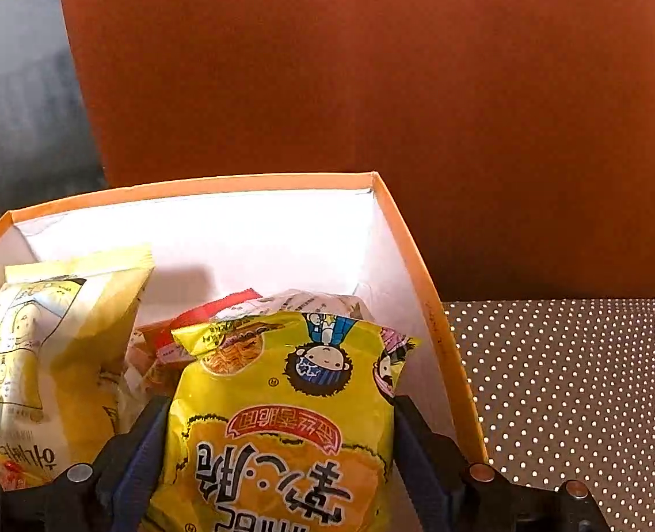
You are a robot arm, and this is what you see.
Which of these is closer to the viewer: the bright yellow cartoon noodle packet seen at column 281, row 433 or point column 48, row 65? -> bright yellow cartoon noodle packet seen at column 281, row 433
Distance from point column 564, row 224 to the bright yellow cartoon noodle packet seen at column 281, row 433 (cm)? Number only. -> 30.1
Check whether the dotted brown tabletop seen at column 569, row 376 lies at a greater depth than point column 438, row 363. -> Yep.
Along the viewing direction, how far away is point column 415, row 376 (cm)? Number only. -> 14.9
Using depth, how far is the dotted brown tabletop seen at column 569, row 376 from point column 199, row 105 (cm)? Number only. -> 34.5
Is it the case that point column 153, row 360 is closer to the camera than point column 3, row 444? -> Nope.
